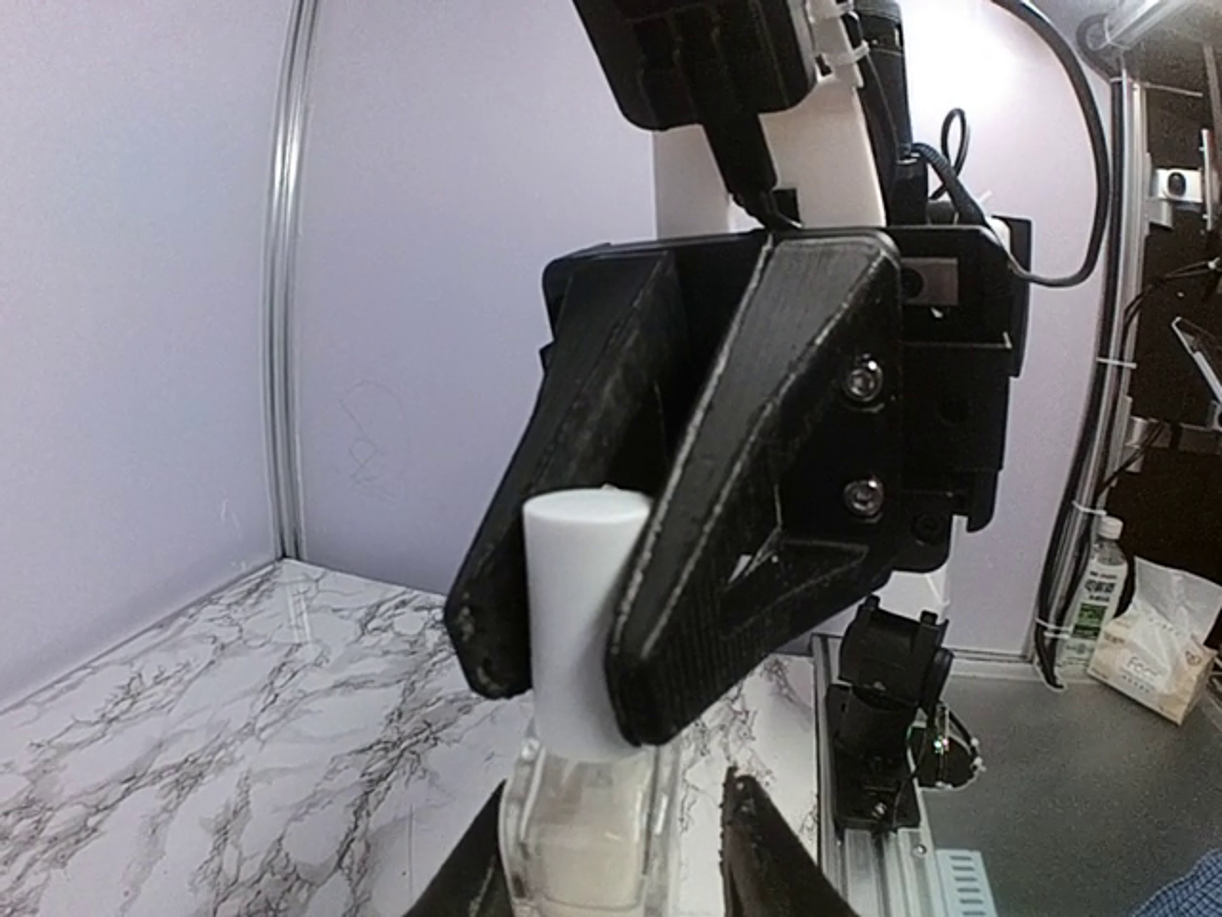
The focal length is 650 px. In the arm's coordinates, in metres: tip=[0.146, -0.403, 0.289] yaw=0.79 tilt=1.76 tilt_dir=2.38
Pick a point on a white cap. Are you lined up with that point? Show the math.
White cap: at (583, 533)
Spot straight below the gripper: (629, 806)
Gap right in the image ≈ -0.009 m
Gap up in the image ≈ -0.010 m (measured parallel to the ground, though from here the point appears above the landing spot)
Image right, in the arm's axes = (cos(yaw), sin(yaw)) = (cos(0.79), sin(0.79)) = (0.704, 0.710)
Image up, in the arm's axes = (-sin(yaw), cos(yaw)) = (-0.710, 0.704)
Move = gap right · image right + gap up · image up = -0.009 · (0.704, 0.710) + (-0.010) · (-0.710, 0.704) = (0.001, -0.013) m
New position = tip + move = (0.146, -0.403) + (0.001, -0.013) = (0.147, -0.416) m
Length of the move = √(0.001² + (-0.013)²) = 0.013 m
Lined up (within 0.02 m)? 0.013 < 0.02, so yes
